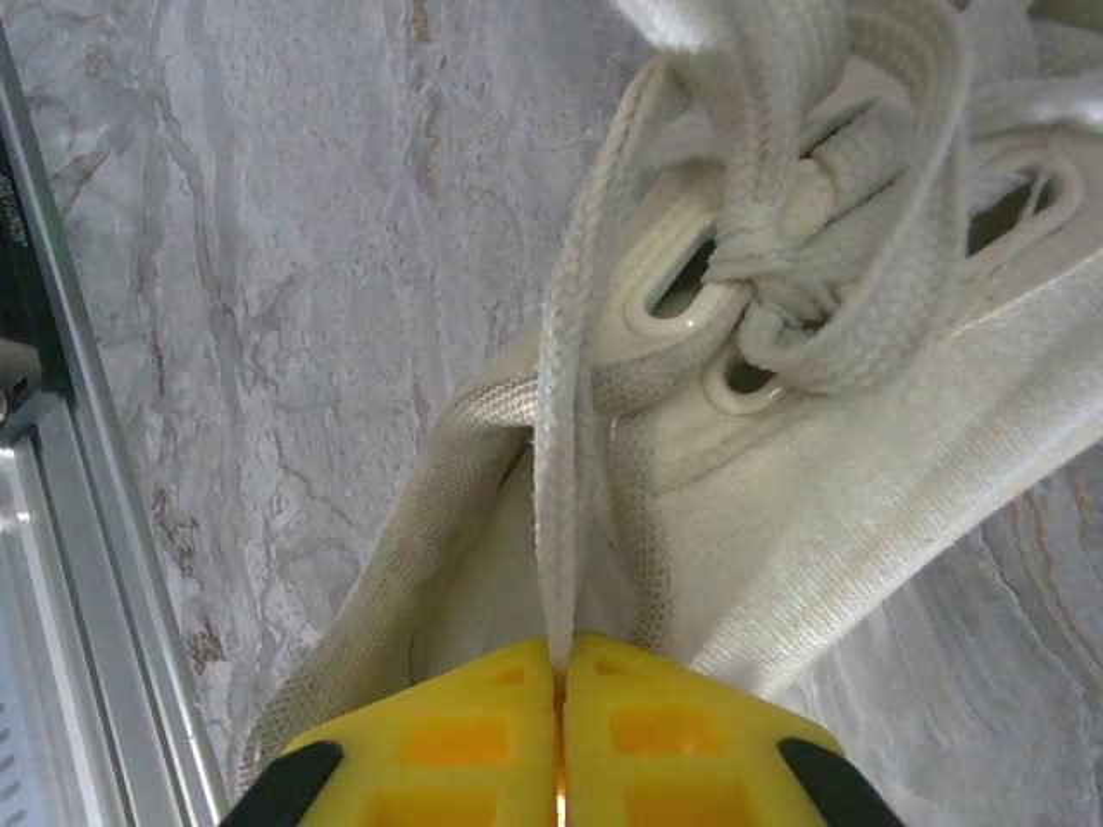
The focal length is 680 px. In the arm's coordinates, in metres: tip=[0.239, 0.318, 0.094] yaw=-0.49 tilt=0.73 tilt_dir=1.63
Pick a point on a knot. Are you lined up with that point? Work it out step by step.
Knot: pixel (769, 262)
Spot straight below the gripper: (694, 604)
Gap right in the picture ≈ 0.032 m
Gap up in the picture ≈ 0.051 m
Picture right, in the arm's axes = (cos(yaw), sin(yaw)) = (cos(-0.49), sin(-0.49)) = (0.882, -0.471)
Picture up, in the arm's axes = (-sin(yaw), cos(yaw)) = (0.471, 0.882)
Move = gap right * picture right + gap up * picture up = 0.032 * (0.882, -0.471) + 0.051 * (0.471, 0.882) = (0.052, 0.030) m
Goal = tip + move = (0.239, 0.318) + (0.052, 0.030) = (0.291, 0.348) m
Length of the move = sqrt(0.052^2 + 0.030^2) = 0.060 m
Lined up (within 0.02 m)? 0.060 >= 0.02, so no
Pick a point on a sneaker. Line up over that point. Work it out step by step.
Sneaker: pixel (905, 510)
Spot straight below the gripper: (694, 604)
Gap right in the picture ≈ 0.045 m
Gap up in the picture ≈ 0.020 m
Picture right, in the arm's axes = (cos(yaw), sin(yaw)) = (cos(-0.49), sin(-0.49)) = (0.882, -0.471)
Picture up, in the arm's axes = (-sin(yaw), cos(yaw)) = (0.471, 0.882)
Move = gap right * picture right + gap up * picture up = 0.045 * (0.882, -0.471) + 0.020 * (0.471, 0.882) = (0.049, -0.004) m
Goal = tip + move = (0.239, 0.318) + (0.049, -0.004) = (0.288, 0.314) m
Length of the move = sqrt(0.049^2 + (-0.004)^2) = 0.049 m
Lined up before moving (within 0.02 m)? 0.049 >= 0.02, so no
